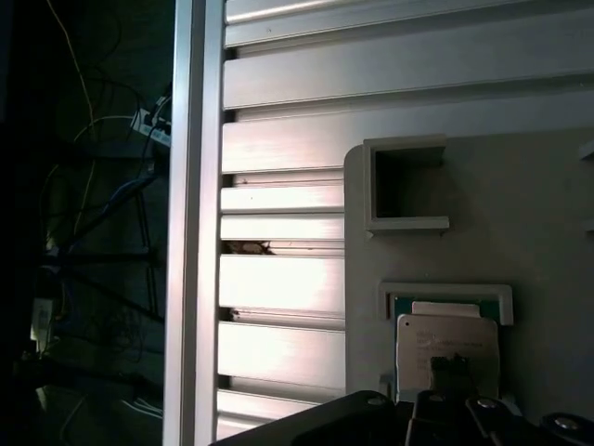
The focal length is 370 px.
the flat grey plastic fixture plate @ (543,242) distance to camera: 18 centimetres.
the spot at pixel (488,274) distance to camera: 18 centimetres.
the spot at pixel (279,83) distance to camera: 22 centimetres.
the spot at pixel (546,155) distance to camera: 18 centimetres.
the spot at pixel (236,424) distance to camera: 23 centimetres.
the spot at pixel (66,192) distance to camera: 134 centimetres.
